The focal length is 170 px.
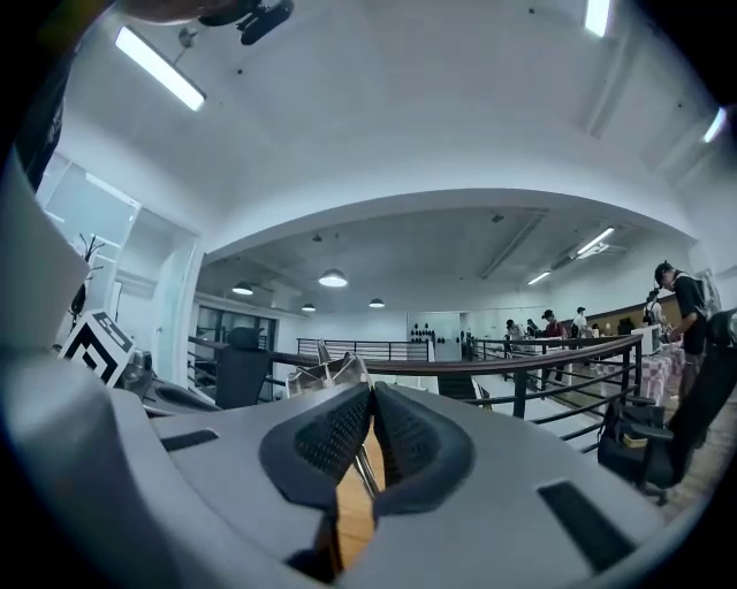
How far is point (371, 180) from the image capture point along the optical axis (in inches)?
59.22

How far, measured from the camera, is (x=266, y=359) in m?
1.10

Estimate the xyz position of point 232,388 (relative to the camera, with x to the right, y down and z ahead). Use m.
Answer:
(-1.033, 0.667, 1.000)

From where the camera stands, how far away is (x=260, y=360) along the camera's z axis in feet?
3.60

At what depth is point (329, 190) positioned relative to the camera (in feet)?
5.30

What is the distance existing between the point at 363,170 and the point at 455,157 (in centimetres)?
92.6

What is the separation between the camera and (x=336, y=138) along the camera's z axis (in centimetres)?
171.4

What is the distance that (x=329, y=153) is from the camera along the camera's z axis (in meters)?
1.71

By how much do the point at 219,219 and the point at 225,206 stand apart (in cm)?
23.3

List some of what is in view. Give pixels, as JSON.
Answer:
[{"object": "clip", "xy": [327, 373]}]

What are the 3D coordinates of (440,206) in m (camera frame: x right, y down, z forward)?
(0.642, -0.863, 1.482)

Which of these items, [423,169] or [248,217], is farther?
[248,217]

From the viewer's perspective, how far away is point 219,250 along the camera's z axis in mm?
2083

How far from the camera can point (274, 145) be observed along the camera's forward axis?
2017 mm

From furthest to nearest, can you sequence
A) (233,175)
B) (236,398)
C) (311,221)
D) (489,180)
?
(233,175) → (311,221) → (489,180) → (236,398)

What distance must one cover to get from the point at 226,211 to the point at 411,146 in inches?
111.44

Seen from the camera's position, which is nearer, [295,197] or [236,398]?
[236,398]

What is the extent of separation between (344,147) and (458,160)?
4.194 feet
